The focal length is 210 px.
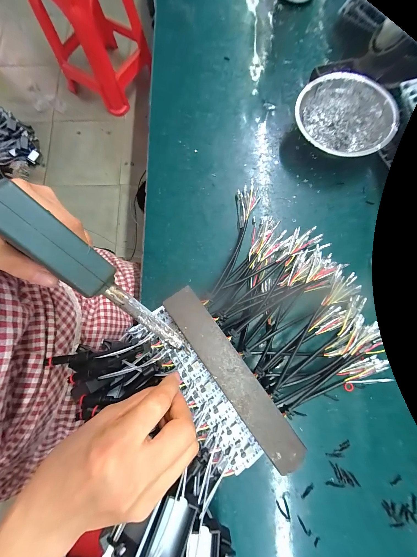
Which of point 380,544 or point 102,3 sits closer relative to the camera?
point 380,544

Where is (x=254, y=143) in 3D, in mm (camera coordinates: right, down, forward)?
(66, -196, 302)

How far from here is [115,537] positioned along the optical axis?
16.9 centimetres

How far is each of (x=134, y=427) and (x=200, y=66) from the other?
486mm

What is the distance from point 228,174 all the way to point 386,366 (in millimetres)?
317

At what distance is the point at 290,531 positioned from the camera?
22.1cm

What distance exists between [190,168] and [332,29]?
32.9 cm

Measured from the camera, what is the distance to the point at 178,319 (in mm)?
215

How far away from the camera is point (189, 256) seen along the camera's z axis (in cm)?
27.6

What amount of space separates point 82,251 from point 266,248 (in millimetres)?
205

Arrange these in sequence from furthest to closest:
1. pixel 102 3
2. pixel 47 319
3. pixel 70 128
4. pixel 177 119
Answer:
1. pixel 70 128
2. pixel 102 3
3. pixel 177 119
4. pixel 47 319

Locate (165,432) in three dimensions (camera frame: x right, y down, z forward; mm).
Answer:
(-32, 116, 156)

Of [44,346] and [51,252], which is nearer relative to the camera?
[51,252]

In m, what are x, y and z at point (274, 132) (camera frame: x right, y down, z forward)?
(0.098, -0.217, 0.308)

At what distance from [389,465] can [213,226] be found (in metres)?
0.345

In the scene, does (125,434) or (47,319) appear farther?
(47,319)

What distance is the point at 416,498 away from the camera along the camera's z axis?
227 mm

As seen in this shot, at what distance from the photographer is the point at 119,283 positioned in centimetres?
37.2

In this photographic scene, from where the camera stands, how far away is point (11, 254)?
162mm

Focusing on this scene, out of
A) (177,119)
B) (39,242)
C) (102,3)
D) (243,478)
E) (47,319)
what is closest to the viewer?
(39,242)

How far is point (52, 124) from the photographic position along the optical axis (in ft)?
3.730

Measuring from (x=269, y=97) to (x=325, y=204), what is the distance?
187 mm

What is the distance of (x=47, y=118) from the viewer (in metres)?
1.135
